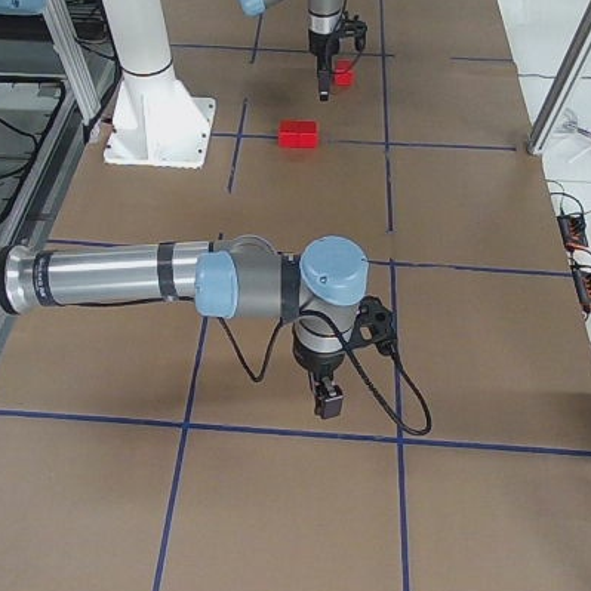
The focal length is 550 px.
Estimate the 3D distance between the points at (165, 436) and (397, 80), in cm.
120.2
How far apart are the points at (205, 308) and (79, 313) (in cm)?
65.1
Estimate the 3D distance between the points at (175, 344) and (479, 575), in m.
0.68
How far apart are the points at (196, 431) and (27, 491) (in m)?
0.30
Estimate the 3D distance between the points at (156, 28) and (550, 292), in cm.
103.9
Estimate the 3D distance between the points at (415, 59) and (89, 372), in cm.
131.2
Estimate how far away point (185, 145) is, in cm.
143.6
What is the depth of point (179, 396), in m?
1.06
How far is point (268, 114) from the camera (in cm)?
154.0
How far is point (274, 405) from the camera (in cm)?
104.9
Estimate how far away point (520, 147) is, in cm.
145.4
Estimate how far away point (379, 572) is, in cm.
88.7
